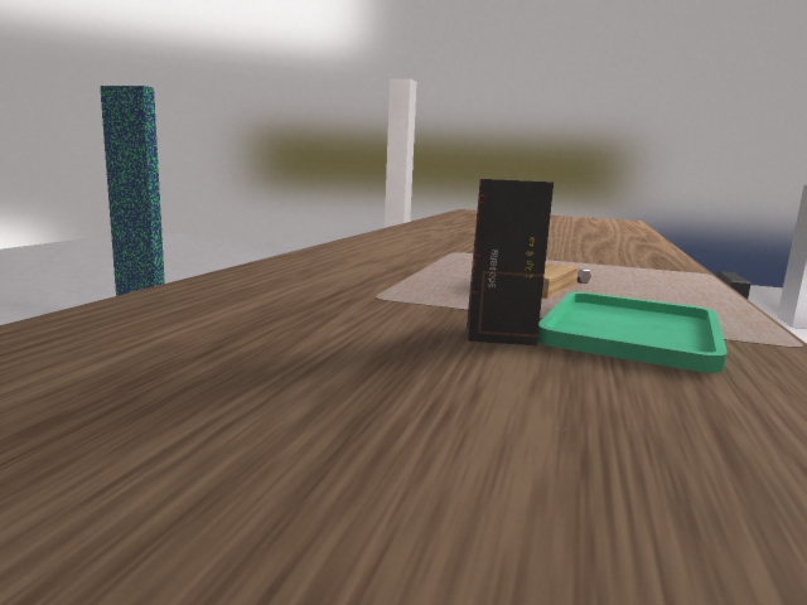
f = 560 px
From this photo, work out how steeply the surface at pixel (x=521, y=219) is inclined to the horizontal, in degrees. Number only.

90

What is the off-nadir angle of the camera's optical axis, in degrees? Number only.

77

